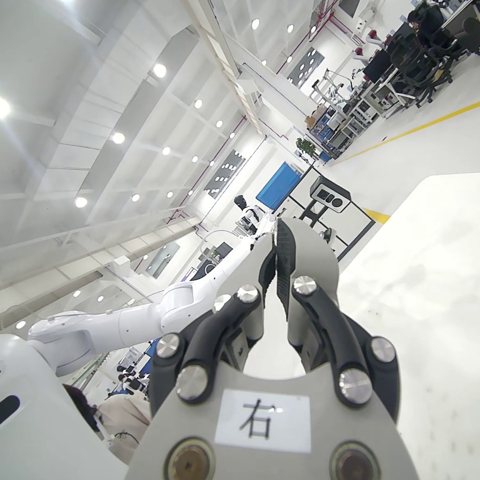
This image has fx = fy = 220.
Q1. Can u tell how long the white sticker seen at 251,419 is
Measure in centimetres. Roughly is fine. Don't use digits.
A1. two centimetres

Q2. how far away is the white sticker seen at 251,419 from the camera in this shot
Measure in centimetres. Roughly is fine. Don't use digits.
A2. five centimetres

